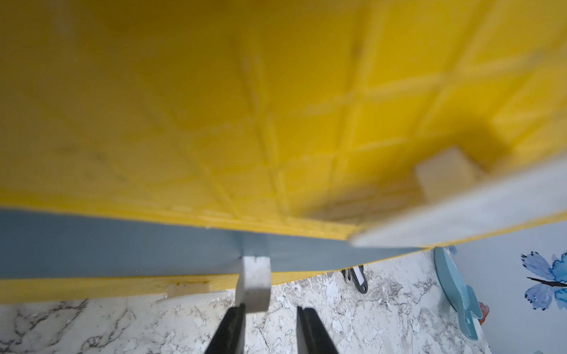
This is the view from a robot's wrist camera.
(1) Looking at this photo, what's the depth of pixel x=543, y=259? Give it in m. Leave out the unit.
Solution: 0.540
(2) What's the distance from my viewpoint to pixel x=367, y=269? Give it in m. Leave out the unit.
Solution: 0.345
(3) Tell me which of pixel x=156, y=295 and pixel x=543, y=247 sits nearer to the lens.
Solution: pixel x=156, y=295
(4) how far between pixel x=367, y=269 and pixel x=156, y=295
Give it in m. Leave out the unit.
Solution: 0.283
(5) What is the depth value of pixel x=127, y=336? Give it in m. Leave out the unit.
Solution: 0.142
